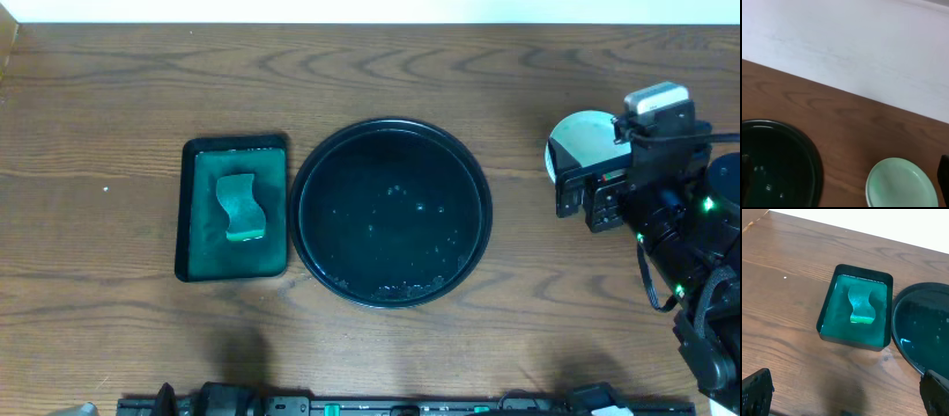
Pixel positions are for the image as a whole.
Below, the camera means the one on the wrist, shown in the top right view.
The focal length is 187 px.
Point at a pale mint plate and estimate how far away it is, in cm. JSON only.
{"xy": [902, 185], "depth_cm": 50.0}
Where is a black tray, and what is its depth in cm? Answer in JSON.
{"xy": [792, 150], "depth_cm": 52.6}
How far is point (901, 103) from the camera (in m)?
0.678
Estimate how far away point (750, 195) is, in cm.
44.0
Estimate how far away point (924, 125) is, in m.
0.664
